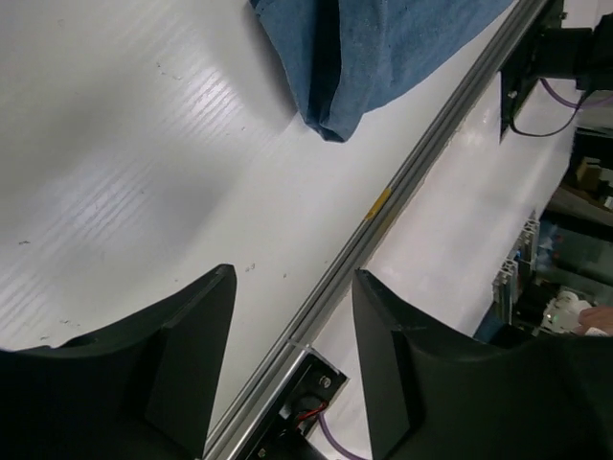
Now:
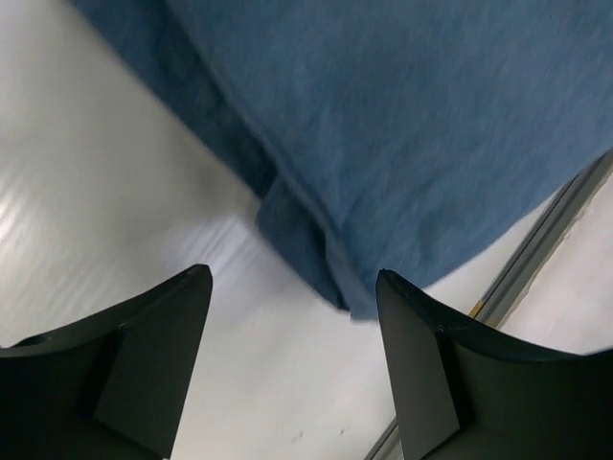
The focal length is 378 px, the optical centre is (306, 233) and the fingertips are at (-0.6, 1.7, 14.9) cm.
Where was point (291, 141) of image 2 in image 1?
out of view
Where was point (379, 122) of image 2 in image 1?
out of view
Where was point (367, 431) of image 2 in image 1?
[303, 284]
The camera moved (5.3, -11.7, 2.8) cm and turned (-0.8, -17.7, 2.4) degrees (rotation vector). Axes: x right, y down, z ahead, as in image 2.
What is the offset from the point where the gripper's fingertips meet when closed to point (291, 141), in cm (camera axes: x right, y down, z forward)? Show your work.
Match in image 1: out of view, so can't triangulate
Depth by eye ≈ 14.7 cm
Right of the camera = (x - centre x) · depth / focal length = (291 - 306) · 14.7 / 378 = -0.6 cm
Down from the camera = (y - centre y) · depth / focal length = (141 - 233) · 14.7 / 378 = -3.6 cm
Offset = (right, down, depth) - fingertips = (-0.6, -3.6, 14.7) - (-0.6, 1.7, 14.9) = (0.0, -5.3, -0.2) cm
If I closed now, would that point be between the fingertips? no
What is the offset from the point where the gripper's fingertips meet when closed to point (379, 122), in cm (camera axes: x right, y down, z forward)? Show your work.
Match in image 1: out of view, so can't triangulate
Depth by eye ≈ 15.5 cm
Right of the camera = (x - centre x) · depth / focal length = (379 - 306) · 15.5 / 378 = 3.0 cm
Down from the camera = (y - centre y) · depth / focal length = (122 - 233) · 15.5 / 378 = -4.6 cm
Offset = (right, down, depth) - fingertips = (3.0, -4.6, 15.5) - (-0.6, 1.7, 14.9) = (3.6, -6.3, 0.6) cm
If I closed now, would that point be between the fingertips? no
